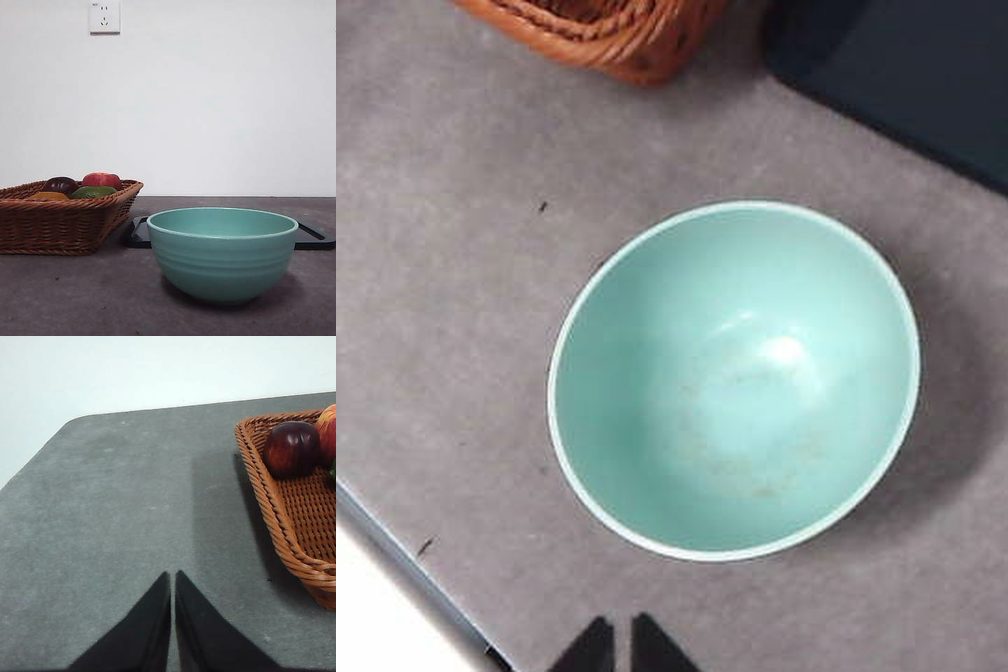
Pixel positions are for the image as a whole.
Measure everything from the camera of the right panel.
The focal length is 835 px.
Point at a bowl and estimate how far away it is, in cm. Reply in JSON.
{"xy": [733, 381], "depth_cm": 31.9}
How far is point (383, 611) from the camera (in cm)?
34.7
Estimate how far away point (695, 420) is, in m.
0.320
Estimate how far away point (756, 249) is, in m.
0.289
